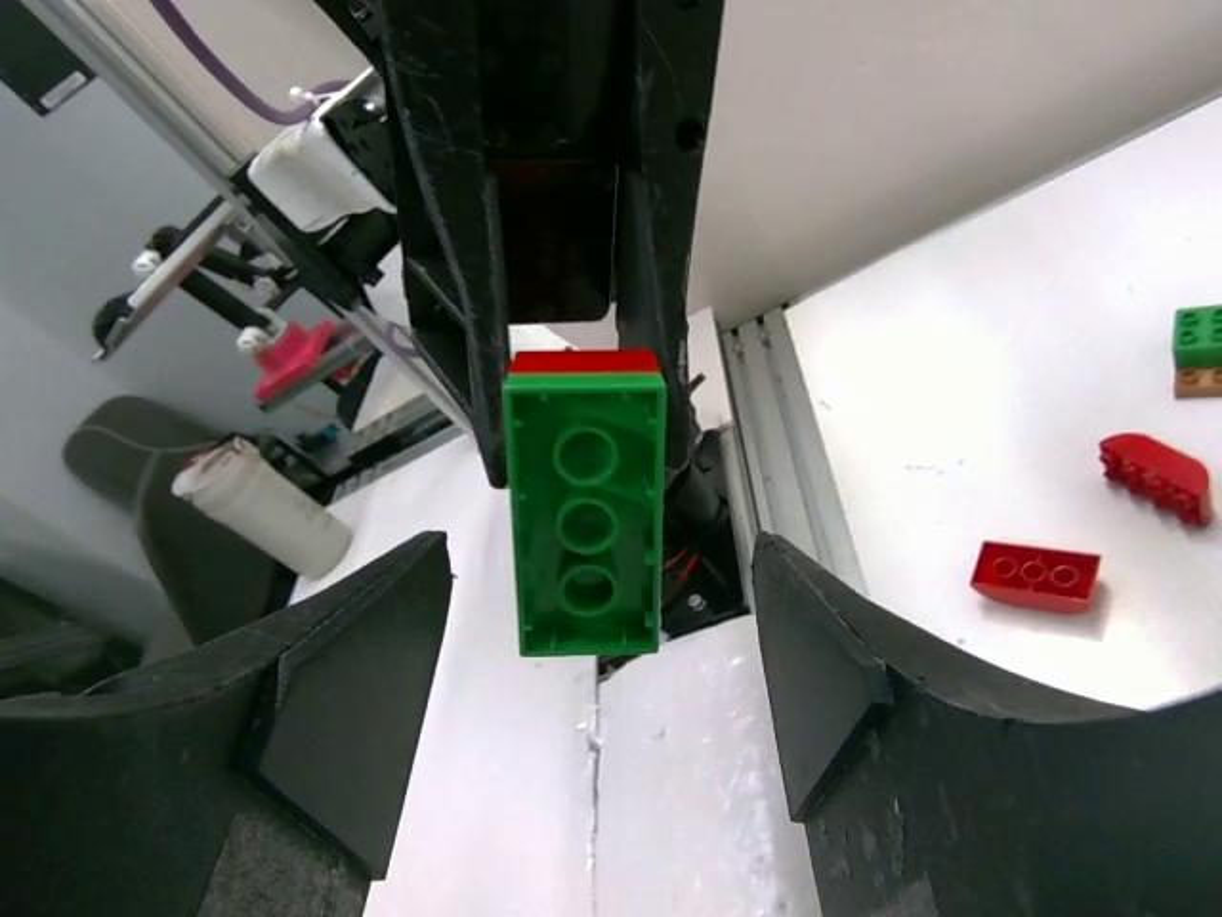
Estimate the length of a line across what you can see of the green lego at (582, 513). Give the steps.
True span ≈ 3.1 cm
Edge pixels: (512, 513), (661, 513)
Apparent span = 661 - 512 = 149 px
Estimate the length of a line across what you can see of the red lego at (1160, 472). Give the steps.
True span ≈ 2.9 cm
Edge pixels: (1147, 496), (1173, 450)
Apparent span = √((1173 - 1147)² + (496 - 450)²) = 53 px
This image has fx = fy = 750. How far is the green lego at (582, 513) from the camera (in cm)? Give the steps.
Depth = focal length · true span / apparent span = 750 · 3.1 / 149 = 15.6 cm
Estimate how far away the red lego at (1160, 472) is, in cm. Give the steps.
Depth = focal length · true span / apparent span = 750 · 2.9 / 53 = 41.0 cm
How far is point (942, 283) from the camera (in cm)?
65.8
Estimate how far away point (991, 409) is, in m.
0.54
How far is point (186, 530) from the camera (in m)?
1.73
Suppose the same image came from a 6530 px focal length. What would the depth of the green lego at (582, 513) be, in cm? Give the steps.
Depth = focal length · true span / apparent span = 6530 · 3.1 / 149 = 135.9 cm
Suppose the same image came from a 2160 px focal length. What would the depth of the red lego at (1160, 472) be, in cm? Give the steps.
Depth = focal length · true span / apparent span = 2160 · 2.9 / 53 = 118.2 cm
